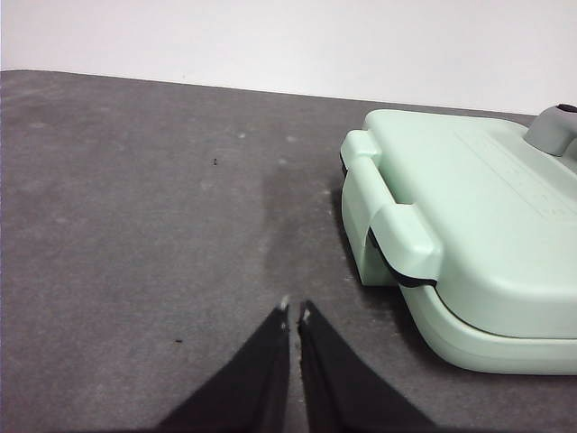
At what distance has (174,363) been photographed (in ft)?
0.774

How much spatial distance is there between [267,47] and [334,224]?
410mm

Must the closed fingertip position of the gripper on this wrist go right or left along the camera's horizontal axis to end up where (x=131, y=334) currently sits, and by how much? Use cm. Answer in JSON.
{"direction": "left", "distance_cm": 10.0}

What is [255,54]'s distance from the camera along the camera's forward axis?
66.8 centimetres

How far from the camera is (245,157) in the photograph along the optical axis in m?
0.472

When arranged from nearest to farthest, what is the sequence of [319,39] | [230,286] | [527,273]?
[527,273], [230,286], [319,39]

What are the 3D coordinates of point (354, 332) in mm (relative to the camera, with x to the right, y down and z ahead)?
(39, 76, 271)

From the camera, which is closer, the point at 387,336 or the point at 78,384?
the point at 78,384

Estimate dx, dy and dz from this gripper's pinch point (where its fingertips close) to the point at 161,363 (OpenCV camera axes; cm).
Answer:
(-7.7, 5.4, 11.2)

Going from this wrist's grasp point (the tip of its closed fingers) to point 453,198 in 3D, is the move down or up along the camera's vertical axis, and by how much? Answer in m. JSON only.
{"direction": "up", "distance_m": 0.042}

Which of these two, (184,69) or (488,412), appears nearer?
(488,412)

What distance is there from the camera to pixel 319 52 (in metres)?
0.676

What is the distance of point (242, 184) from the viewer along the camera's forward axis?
418mm

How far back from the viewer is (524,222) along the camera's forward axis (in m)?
0.247

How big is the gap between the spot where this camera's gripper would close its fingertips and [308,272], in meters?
0.193

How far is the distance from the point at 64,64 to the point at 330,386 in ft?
2.410

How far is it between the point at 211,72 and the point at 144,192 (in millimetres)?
363

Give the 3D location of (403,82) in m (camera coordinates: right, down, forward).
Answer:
(0.188, -0.234, 0.716)

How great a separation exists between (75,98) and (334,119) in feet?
1.194

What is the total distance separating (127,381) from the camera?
0.733 feet

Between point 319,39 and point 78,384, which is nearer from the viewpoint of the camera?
point 78,384

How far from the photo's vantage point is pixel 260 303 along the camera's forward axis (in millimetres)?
283

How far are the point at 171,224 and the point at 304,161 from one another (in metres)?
0.189

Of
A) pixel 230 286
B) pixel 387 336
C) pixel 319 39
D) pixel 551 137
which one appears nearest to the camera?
pixel 387 336

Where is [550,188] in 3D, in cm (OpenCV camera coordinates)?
(17.8, -2.0, 28.7)

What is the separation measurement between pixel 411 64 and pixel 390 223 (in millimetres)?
535

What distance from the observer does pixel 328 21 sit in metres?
0.651
